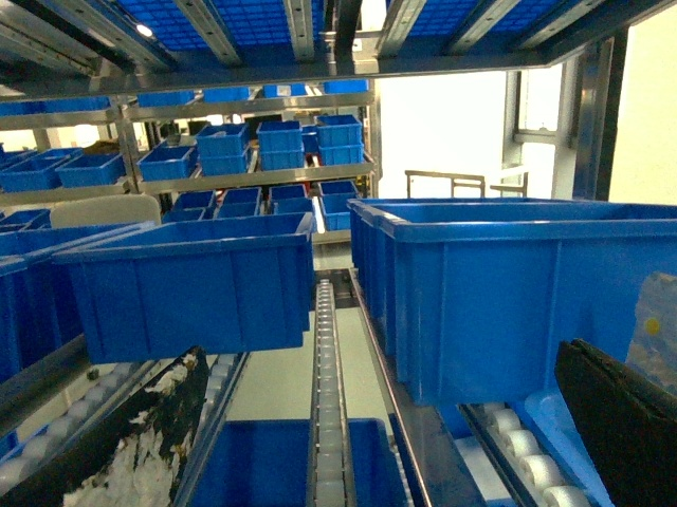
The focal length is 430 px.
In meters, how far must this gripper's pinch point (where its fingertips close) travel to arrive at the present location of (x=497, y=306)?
0.307

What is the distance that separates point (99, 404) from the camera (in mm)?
526

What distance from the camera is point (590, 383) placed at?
0.294 feet

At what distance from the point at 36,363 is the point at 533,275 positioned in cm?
63.5

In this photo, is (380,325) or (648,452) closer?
(648,452)

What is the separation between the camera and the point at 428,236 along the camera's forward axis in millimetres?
354

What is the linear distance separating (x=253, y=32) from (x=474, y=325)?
699 millimetres

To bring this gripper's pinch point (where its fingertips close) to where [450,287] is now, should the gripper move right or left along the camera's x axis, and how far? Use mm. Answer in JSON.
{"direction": "right", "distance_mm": 80}

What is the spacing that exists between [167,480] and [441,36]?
3.132ft

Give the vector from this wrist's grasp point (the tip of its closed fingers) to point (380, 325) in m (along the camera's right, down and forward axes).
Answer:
(0.036, 0.067, 0.510)

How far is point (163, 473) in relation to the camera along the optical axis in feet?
0.262

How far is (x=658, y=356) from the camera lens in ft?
0.913

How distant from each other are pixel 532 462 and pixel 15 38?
0.935 m

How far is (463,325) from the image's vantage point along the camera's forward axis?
1.255 ft

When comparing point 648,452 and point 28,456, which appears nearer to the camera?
point 648,452

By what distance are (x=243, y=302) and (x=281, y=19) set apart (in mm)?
517

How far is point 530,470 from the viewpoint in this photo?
0.343 metres

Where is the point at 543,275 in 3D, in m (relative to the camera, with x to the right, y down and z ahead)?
(0.172, 0.011, 0.377)

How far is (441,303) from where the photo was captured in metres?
0.374

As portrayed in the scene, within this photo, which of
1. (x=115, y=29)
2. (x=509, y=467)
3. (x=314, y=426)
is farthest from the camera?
(x=115, y=29)

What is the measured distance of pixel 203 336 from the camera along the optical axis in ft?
2.033

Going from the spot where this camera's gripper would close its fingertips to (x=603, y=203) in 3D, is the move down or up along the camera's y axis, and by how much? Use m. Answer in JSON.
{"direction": "up", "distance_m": 0.129}

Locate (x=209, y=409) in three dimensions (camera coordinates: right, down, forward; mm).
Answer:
(-162, 172, 496)

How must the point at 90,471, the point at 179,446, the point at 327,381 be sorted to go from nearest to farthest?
1. the point at 90,471
2. the point at 179,446
3. the point at 327,381

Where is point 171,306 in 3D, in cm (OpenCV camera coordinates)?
(-25.1, 6.2, 60.4)

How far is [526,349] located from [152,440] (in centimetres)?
37.6

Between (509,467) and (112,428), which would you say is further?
(509,467)
